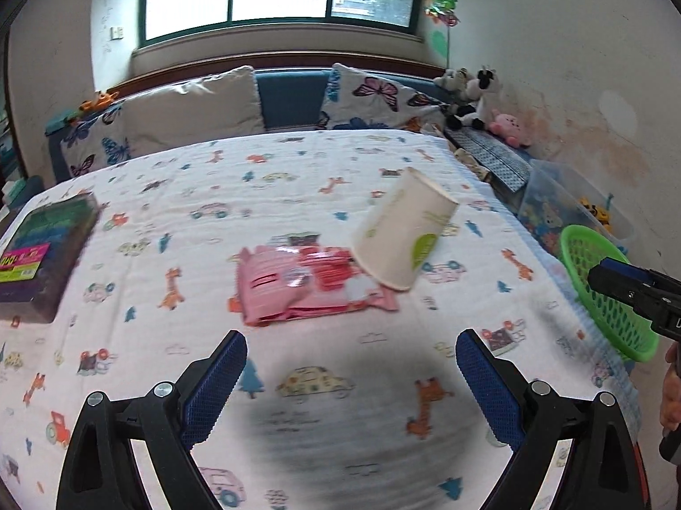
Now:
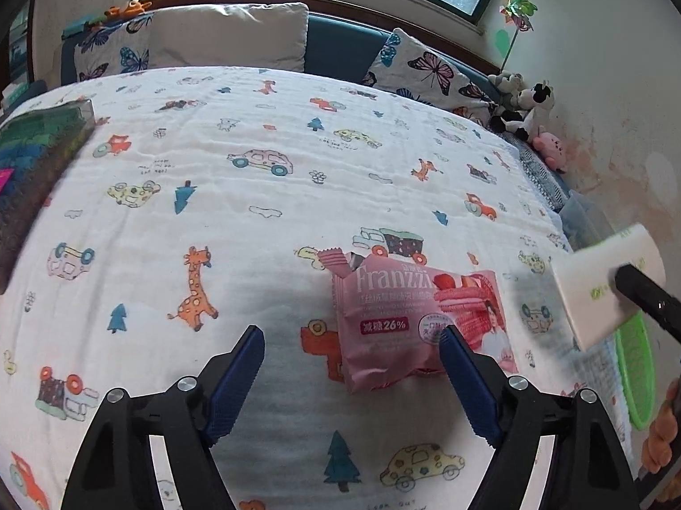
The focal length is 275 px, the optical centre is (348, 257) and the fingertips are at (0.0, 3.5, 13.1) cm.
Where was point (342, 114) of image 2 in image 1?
[270, 162]
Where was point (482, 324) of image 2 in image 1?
[342, 273]
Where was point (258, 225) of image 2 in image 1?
[206, 249]
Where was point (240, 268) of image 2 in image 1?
[196, 274]
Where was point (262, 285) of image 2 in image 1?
[207, 280]
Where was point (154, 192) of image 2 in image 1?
[147, 244]
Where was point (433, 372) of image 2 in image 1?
[310, 311]
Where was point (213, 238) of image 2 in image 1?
[181, 262]
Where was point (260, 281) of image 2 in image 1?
[207, 278]
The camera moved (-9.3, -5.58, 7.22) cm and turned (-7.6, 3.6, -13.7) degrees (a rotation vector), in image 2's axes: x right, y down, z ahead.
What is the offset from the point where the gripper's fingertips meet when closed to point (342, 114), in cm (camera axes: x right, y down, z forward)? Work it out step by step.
In image 1: (270, 162)
Lens distortion: too large to triangulate
Depth ≈ 29.0 cm
Right of the camera ≈ -0.8 cm
Down from the camera ≈ -16.7 cm
From the fingertips = (right, down, depth) − fingertips = (-0.8, -16.7, 29.0) − (0.0, 3.5, 13.1) = (-0.8, -20.2, 15.9) cm
Between the fingers? no
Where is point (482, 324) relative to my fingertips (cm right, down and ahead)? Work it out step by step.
In image 1: (342, 273)
Lens distortion: too large to triangulate
Depth ≈ 13.6 cm
Right of the camera ≈ 7.4 cm
Down from the camera ≈ 3.7 cm
From the fingertips = (right, down, depth) − fingertips = (7.4, 3.7, 13.6) − (0.0, 3.5, 13.1) = (7.4, 0.2, 0.5) cm
Between the fingers? no
